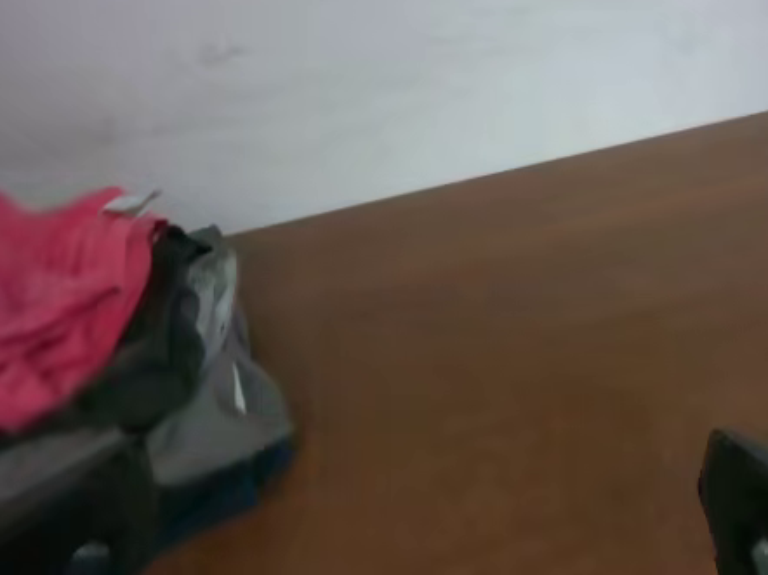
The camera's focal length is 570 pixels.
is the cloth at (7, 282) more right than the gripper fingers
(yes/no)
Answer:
no
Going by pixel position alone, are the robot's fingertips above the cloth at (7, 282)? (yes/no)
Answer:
no
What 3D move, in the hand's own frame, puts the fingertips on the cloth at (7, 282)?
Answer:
left 25.0 cm, down 8.3 cm and forward 21.9 cm
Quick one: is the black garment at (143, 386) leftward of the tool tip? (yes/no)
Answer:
yes
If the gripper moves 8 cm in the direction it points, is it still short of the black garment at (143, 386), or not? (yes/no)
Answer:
yes
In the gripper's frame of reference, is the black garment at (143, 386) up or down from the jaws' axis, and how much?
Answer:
down 10.3 cm
